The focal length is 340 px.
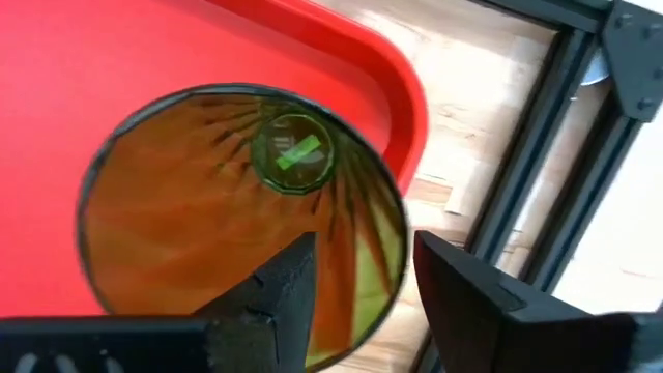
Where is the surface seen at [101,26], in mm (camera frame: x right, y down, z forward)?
(-158, -108, 221)

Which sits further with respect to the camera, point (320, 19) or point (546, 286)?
point (546, 286)

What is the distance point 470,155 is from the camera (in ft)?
0.828

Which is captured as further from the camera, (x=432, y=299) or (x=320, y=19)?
(x=320, y=19)

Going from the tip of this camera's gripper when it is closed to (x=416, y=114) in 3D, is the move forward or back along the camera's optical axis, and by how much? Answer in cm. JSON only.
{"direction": "forward", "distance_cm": 11.2}

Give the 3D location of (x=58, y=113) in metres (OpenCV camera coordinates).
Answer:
(-0.199, -0.053, 0.235)

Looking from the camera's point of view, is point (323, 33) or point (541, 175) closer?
point (323, 33)

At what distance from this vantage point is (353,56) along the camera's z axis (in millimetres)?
225

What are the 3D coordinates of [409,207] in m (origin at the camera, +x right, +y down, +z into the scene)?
(0.056, 0.016, 0.262)

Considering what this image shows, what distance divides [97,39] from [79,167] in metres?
0.092

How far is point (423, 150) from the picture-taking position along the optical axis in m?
0.227

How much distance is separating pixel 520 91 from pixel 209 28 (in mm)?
222

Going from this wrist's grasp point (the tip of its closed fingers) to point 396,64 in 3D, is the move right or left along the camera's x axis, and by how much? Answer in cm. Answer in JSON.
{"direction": "right", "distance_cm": 2.7}

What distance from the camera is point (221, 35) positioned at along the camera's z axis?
0.738 ft

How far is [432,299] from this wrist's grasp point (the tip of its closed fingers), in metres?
0.027

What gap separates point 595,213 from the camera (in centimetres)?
25.1

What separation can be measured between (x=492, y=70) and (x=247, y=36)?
0.567 ft

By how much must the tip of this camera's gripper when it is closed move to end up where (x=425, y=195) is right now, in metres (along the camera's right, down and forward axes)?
(0.057, -0.012, 0.150)

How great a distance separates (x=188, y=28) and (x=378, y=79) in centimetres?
13.3

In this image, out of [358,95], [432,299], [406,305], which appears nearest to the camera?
[432,299]

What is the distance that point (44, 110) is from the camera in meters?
0.234

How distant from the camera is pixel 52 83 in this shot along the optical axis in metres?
0.230

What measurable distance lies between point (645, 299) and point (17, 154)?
1.669 ft

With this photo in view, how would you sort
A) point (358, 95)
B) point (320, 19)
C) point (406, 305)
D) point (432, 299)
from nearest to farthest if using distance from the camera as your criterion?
point (432, 299), point (320, 19), point (358, 95), point (406, 305)

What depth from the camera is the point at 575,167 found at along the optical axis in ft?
0.806

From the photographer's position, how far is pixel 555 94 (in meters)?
0.227

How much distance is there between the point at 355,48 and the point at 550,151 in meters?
0.158
